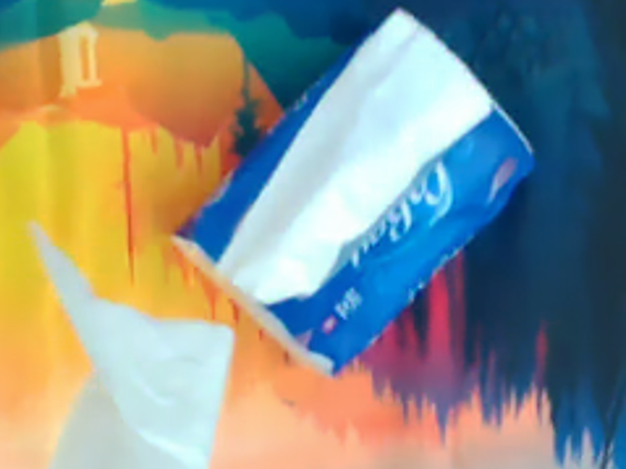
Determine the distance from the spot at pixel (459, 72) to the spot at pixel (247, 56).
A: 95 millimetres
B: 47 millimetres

A

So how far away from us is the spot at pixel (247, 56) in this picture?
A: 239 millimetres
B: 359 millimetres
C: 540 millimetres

C

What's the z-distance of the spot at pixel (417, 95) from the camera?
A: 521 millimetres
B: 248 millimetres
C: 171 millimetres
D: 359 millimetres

A

